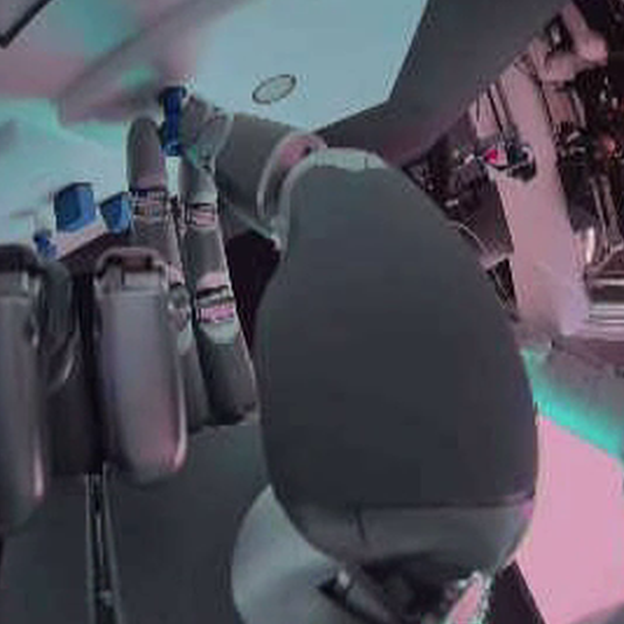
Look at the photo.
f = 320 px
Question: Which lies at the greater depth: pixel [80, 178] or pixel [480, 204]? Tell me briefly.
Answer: Pixel [480, 204] sits farther back.

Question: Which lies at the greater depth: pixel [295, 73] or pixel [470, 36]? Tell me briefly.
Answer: Pixel [470, 36] sits farther back.

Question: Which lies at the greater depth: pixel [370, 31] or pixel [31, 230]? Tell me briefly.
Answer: Pixel [31, 230] sits farther back.

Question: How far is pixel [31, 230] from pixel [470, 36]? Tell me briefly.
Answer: Roughly 32.3cm in a straight line.

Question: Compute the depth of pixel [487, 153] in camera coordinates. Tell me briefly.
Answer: Roughly 127.0cm.

